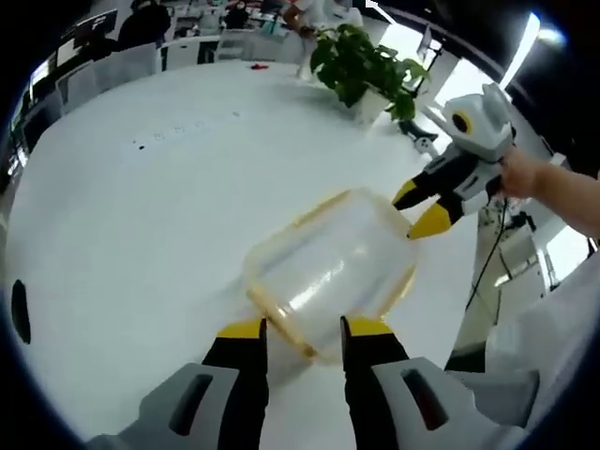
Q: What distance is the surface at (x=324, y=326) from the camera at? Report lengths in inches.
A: Maybe 7.5 in.
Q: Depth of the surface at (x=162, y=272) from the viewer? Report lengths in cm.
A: Estimated at 16.5 cm.
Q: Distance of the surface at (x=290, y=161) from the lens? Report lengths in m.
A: The surface at (x=290, y=161) sits about 0.318 m away.
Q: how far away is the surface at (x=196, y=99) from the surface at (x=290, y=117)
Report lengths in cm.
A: Close to 24.7 cm.
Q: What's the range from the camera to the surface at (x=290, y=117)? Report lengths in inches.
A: Somewhere near 16.2 in.
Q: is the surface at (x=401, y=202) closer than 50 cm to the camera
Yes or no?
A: Yes
